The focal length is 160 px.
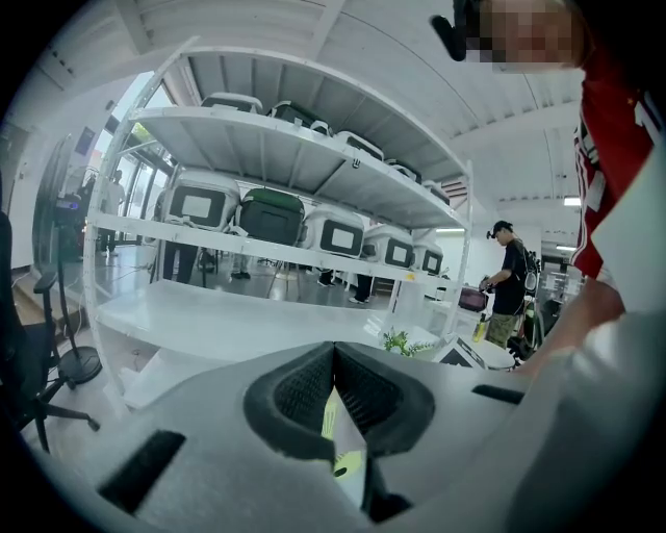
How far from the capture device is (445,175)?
3.283 feet

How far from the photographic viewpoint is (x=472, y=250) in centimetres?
361.5

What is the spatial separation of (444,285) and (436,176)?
91.4 centimetres

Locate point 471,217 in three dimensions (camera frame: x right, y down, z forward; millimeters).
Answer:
(1030, -356, 911)

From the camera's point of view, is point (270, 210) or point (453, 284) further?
point (453, 284)

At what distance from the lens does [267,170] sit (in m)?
0.802

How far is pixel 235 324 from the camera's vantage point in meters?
0.621

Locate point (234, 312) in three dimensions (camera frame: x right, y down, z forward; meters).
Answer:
(-0.513, 0.251, 0.723)

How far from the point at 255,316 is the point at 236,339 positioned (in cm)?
23.7

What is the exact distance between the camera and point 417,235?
139.5cm

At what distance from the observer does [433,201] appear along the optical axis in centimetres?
71.6

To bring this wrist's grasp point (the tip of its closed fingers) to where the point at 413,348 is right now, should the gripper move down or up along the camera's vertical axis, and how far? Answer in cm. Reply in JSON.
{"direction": "down", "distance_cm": 26.7}

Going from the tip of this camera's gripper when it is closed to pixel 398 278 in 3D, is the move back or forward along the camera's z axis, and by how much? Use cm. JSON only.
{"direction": "forward", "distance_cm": 55.9}

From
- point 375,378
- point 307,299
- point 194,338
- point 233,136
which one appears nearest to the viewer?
point 375,378

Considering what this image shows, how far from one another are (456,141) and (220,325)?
9.959 feet

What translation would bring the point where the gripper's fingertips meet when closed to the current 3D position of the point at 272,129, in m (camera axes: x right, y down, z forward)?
(-0.212, -0.509, 0.300)

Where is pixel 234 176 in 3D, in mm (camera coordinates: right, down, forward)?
(-652, -588, 860)

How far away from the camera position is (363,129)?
81.2 centimetres

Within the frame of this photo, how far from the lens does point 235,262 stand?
295.3 centimetres

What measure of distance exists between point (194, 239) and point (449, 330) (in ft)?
4.913

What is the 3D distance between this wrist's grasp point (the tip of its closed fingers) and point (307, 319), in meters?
0.842

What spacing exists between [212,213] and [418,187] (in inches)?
36.55

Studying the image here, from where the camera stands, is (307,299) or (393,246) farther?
(307,299)

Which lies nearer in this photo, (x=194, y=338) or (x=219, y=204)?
(x=194, y=338)

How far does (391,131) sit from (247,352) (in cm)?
134.7

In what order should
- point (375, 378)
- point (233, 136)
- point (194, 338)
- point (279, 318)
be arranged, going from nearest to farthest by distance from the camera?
point (375, 378)
point (194, 338)
point (233, 136)
point (279, 318)

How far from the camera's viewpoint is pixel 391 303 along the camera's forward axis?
1.565 m
